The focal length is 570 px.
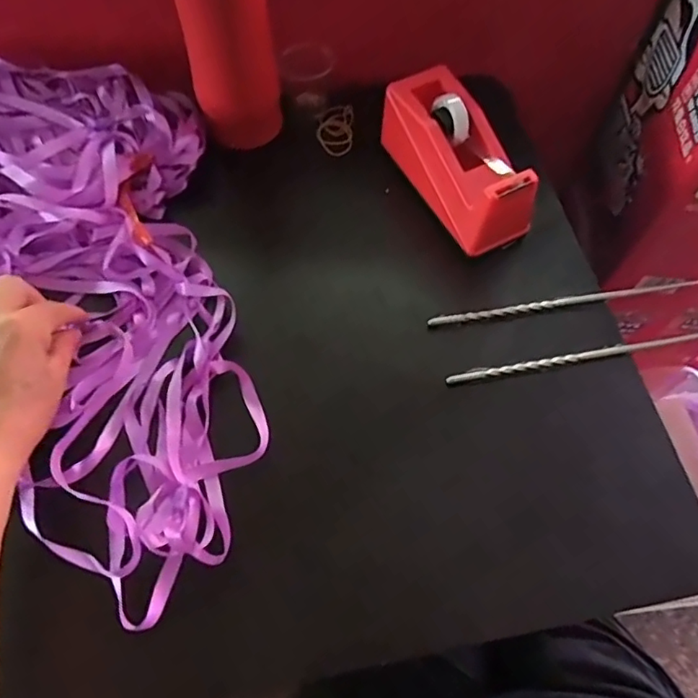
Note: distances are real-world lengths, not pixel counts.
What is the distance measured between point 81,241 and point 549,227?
381 mm

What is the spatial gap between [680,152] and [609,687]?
45.6 centimetres

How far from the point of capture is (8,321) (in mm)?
347

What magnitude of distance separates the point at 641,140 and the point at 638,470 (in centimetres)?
34.7

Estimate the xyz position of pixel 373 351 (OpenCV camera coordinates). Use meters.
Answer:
(0.023, 0.002, 0.537)

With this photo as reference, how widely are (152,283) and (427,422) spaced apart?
26.0 cm

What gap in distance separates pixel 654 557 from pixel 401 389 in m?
0.23

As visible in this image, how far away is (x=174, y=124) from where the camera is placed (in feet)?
1.68

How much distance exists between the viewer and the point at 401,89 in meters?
0.47

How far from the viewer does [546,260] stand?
0.49 meters

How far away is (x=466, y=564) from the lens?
496mm

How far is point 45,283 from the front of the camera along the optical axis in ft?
1.46

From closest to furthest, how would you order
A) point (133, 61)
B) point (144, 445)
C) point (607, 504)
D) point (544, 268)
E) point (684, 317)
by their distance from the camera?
1. point (144, 445)
2. point (607, 504)
3. point (544, 268)
4. point (133, 61)
5. point (684, 317)

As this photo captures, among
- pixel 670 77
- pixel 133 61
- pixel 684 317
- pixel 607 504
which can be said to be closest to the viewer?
pixel 607 504

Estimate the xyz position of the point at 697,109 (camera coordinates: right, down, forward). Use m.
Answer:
(0.293, -0.201, 0.482)

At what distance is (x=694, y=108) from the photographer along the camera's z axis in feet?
1.61

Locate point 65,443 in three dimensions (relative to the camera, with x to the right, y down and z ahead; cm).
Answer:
(-19.4, 6.4, 39.2)

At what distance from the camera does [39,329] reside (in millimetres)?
361

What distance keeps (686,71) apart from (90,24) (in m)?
0.57

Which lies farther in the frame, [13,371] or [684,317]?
[684,317]

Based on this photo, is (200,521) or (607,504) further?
(607,504)

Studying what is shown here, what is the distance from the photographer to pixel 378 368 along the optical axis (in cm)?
53.5

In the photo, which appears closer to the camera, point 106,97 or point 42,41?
point 106,97
